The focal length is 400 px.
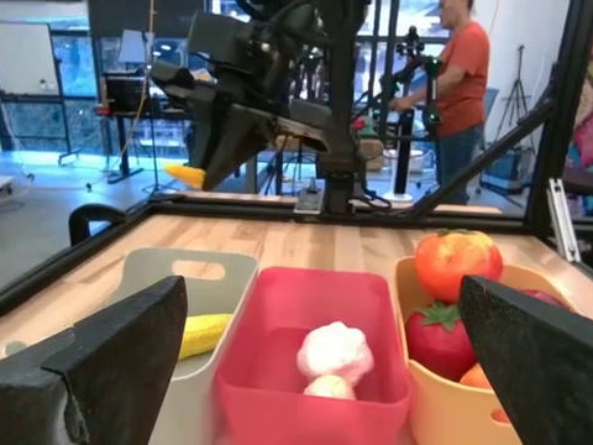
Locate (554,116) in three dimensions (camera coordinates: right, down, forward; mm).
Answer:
(434, -178, 681)

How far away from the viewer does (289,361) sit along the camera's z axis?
371mm

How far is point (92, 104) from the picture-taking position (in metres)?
4.022

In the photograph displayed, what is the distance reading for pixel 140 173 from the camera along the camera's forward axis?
434.5cm

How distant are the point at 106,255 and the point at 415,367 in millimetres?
494

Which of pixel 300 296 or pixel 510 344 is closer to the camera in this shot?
pixel 510 344

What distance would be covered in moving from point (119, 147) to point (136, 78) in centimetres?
86.9

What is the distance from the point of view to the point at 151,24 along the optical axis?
141.69 inches

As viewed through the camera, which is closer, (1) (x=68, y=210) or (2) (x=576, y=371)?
(2) (x=576, y=371)

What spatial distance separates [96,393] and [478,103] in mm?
2544

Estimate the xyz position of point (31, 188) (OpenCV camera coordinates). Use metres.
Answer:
(-2.608, -0.334, 3.844)

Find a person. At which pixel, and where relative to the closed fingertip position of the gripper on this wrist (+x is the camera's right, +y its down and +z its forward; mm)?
(458, 74), offset (873, -822, 2083)

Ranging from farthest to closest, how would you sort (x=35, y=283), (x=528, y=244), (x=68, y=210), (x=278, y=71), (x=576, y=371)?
(x=68, y=210) → (x=528, y=244) → (x=35, y=283) → (x=278, y=71) → (x=576, y=371)

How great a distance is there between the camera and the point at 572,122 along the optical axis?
0.676 metres

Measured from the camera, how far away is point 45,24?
355.0cm

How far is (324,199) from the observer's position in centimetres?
77.0

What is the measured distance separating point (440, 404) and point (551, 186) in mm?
617

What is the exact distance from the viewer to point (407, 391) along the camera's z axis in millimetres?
247
